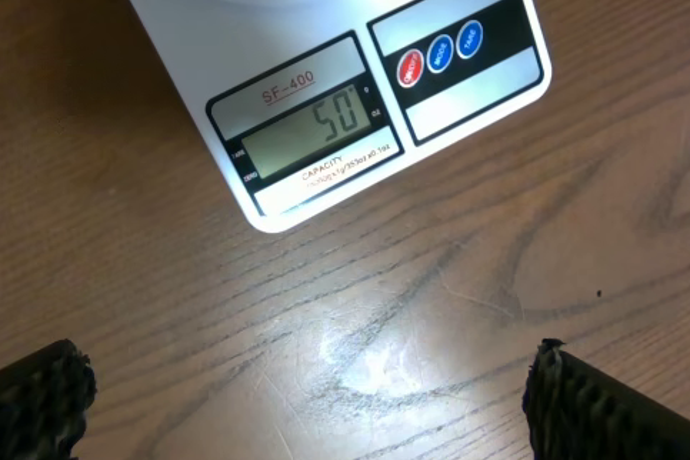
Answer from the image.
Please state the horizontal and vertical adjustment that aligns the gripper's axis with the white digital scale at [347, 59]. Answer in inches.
right 0.5; up 1.8
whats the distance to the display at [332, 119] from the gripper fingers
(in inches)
4.7
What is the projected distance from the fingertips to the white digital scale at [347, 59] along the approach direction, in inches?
4.9
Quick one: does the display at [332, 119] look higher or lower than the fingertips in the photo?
higher
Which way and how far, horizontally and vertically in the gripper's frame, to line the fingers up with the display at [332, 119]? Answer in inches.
right 0.3; up 0.9
